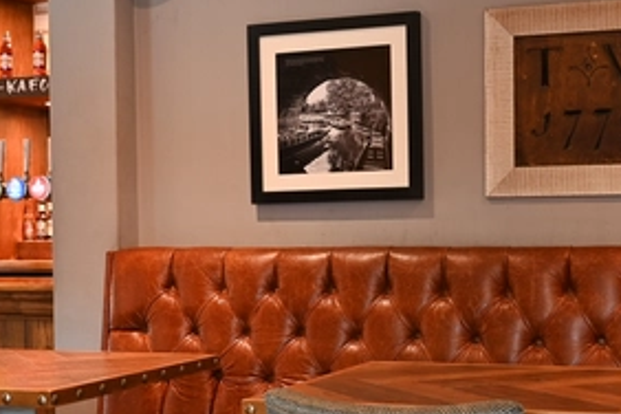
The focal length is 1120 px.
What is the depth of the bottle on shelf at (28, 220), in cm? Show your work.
Opposite edges: (29, 199), (29, 240)
Real size ≈ 24.7 cm
Size in the image = 240 - 199 = 41 px
Distance from the camera = focal length × real size / size in the image = 1120 × 24.7 / 41 = 674.7 cm
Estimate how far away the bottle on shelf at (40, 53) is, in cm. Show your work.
Opposite edges: (39, 32), (39, 76)
Real size ≈ 24.6 cm
Size in the image = 76 - 32 = 44 px
Distance from the camera = focal length × real size / size in the image = 1120 × 24.6 / 44 = 626.2 cm
